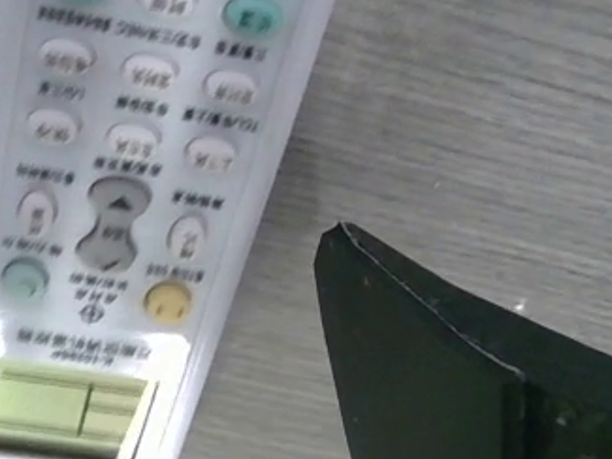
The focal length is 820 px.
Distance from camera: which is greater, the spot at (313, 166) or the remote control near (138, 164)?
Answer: spot at (313, 166)
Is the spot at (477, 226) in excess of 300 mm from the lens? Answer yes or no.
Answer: No.
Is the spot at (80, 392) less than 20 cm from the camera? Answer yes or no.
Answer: Yes.
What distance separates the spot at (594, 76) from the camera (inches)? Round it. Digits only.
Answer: 6
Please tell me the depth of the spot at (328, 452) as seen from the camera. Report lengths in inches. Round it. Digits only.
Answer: 8
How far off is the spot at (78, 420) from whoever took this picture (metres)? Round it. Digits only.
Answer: 0.15
